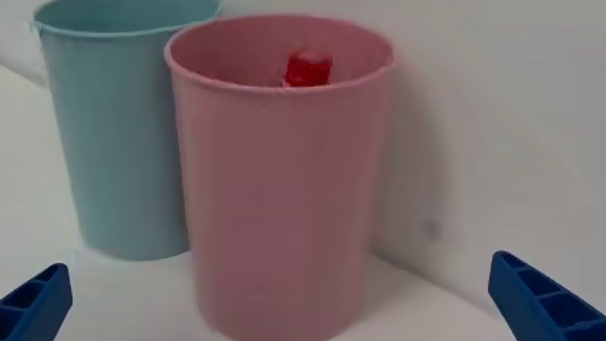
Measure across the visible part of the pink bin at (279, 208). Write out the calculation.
True span: about 13.7 cm
Opposite edges: (184, 181), (376, 181)
Span in the image = 376 - 184 = 192 px
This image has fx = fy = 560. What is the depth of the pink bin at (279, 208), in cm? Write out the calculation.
Depth = focal length * true span / span in the image = 560 * 13.7 / 192 = 40.0 cm
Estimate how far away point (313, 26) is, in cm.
46.4
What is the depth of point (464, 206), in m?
0.456
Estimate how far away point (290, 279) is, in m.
0.398
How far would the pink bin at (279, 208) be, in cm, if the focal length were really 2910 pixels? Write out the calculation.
Depth = focal length * true span / span in the image = 2910 * 13.7 / 192 = 207.6 cm
